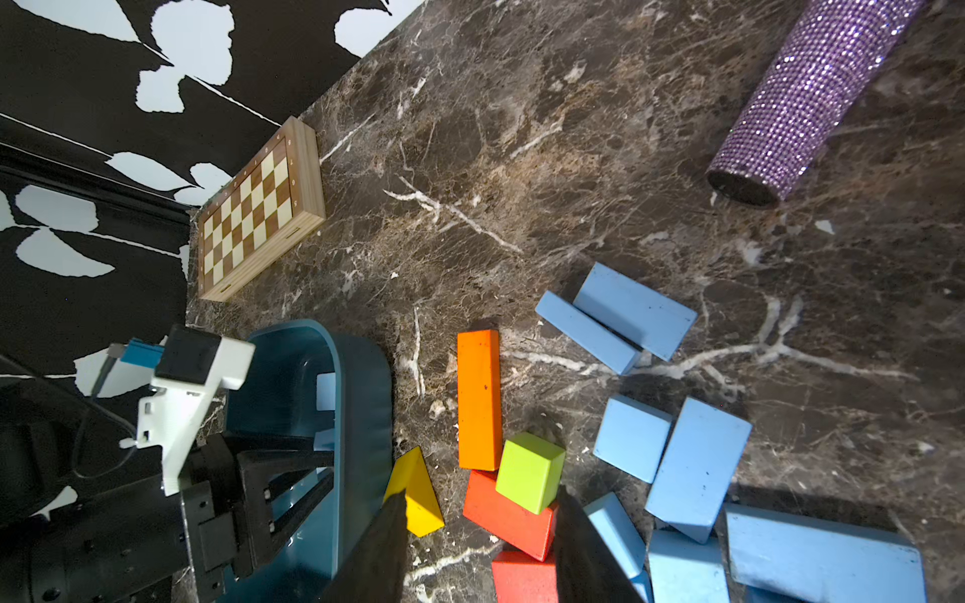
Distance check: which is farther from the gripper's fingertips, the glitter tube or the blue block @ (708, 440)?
The glitter tube
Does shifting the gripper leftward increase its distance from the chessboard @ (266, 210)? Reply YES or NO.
NO
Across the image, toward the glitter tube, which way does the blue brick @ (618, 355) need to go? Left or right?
Right
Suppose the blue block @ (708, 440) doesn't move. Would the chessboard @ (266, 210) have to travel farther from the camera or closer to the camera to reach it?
Closer
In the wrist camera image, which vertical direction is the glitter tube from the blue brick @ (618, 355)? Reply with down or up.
Up
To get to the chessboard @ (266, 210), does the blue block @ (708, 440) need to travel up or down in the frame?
Up
